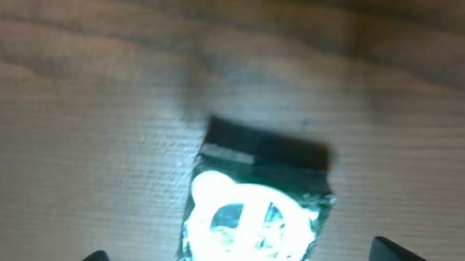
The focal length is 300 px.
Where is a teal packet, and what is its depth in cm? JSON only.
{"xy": [262, 199], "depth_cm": 12.5}
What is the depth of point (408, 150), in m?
0.138
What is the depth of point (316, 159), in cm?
14.4
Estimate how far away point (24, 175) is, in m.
0.162
